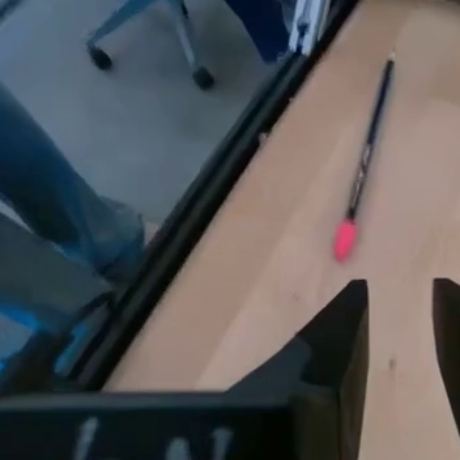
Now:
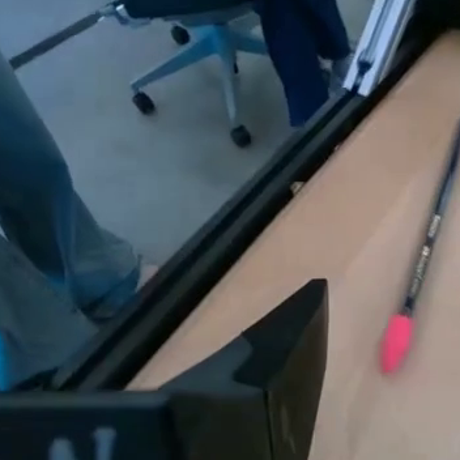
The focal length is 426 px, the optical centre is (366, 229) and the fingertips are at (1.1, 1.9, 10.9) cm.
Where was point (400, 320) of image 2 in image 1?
[346, 226]
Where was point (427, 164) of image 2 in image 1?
[361, 106]
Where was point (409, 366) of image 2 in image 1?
[356, 256]
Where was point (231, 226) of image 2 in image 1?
[217, 176]
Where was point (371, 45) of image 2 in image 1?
[306, 9]
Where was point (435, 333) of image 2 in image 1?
[374, 232]
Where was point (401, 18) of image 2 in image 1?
out of view
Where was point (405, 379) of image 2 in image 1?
[354, 264]
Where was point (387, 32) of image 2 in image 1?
out of view
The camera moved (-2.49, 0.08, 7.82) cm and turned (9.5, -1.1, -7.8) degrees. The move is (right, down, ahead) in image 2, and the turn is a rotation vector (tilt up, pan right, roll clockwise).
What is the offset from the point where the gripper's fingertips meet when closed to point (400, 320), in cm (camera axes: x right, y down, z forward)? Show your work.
Match in image 1: (346, 226)
Lens distortion: small
Corrected for the turn = (346, 226) rotated by (-9.5, 1.1, 7.8) degrees = (350, 295)
Parallax in x = 350 − 400 = -50 px
Pixels from centre = 350 − 366 = -16 px
Depth = (focal length × move right − pixels from centre × move ahead) ÷ parallax = (426 × (-2.49) − (-16) × 7.82) ÷ (-50) = (-1060.74 − (-125.12)) ÷ (-50) = -935.62 ÷ (-50) = 18.7 cm
Right of the camera = (x − centre x) × depth ÷ focal length = (400 − 366) × 18.7 ÷ 426 = 1.5 cm
Down from the camera = (y − centre y) × depth ÷ focal length = (320 − 229) × 18.7 ÷ 426 = 4.0 cm
Offset = (right, down, depth) − fingertips = (1.5, 4.0, 18.7) − (1.1, 1.9, 10.9) = (0.4, 2.1, 7.8) cm
Between the fingers? no
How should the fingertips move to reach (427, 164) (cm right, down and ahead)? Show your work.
Match in image 1: (361, 106)
Lens distortion: small
Corrected for the turn = (361, 106) rotated by (-9.5, 1.1, 7.8) degrees = (381, 180)
Parallax in x = 381 − 427 = -46 px
Pixels from centre = 381 − 366 = 15 px
Depth = (focal length × move right − pixels from centre × move ahead) ÷ parallax = (426 × (-2.49) − 15 × 7.82) ÷ (-46) = (-1060.74 − 117.3) ÷ (-46) = -1178.04 ÷ (-46) = 25.6 cm
Right of the camera = (x − centre x) × depth ÷ focal length = (427 − 366) × 25.6 ÷ 426 = 3.7 cm
Down from the camera = (y − centre y) × depth ÷ focal length = (164 − 229) × 25.6 ÷ 426 = -3.9 cm
Offset = (right, down, depth) − fingertips = (3.7, -3.9, 25.6) − (1.1, 1.9, 10.9) = (2.6, -5.8, 14.7) cm
Between the fingers? no
